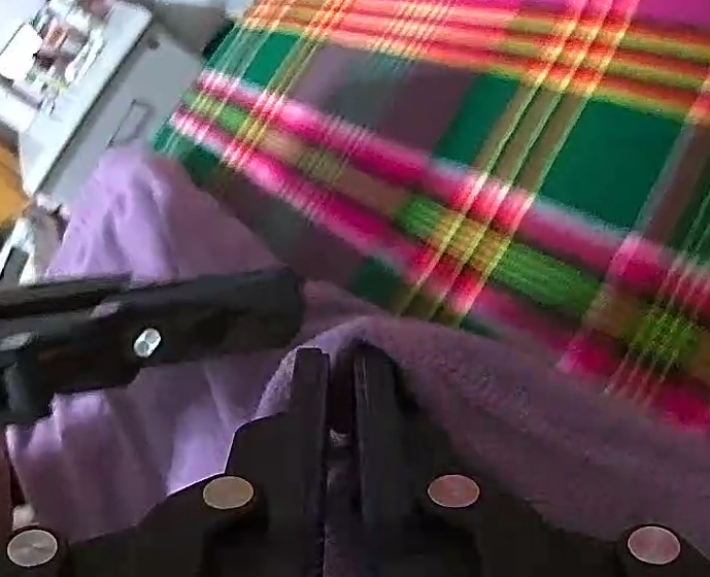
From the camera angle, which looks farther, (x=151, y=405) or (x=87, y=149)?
(x=87, y=149)

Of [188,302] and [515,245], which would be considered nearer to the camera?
[188,302]

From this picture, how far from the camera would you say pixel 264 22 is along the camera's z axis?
1.150ft

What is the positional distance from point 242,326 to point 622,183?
4.21 inches

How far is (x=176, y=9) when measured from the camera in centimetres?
132.9

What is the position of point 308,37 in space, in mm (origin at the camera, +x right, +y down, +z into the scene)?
(-24, -127, 306)

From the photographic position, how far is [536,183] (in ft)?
0.588

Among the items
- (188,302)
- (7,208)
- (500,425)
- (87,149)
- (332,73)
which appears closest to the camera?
(500,425)

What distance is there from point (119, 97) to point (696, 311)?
1136 mm

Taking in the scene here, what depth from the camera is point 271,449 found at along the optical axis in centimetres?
9.5

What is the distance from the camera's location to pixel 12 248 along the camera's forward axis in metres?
1.153

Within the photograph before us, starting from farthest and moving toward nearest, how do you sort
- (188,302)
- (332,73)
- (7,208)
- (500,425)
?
(7,208) > (332,73) > (188,302) > (500,425)

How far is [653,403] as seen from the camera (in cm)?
13.3

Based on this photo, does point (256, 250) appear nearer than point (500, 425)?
No

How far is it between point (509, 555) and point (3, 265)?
130.3 cm

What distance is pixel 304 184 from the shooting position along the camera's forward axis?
25.8 centimetres

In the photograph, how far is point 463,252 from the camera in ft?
0.620

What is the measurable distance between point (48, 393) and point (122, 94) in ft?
3.577

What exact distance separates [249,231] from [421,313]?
0.321 ft

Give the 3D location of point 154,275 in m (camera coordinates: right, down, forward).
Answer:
(-0.083, -0.004, 0.254)

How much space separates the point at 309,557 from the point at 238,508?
0.012 metres

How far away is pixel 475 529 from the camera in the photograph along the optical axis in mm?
76

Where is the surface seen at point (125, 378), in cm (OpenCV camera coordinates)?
(-5.5, 2.3, 14.6)
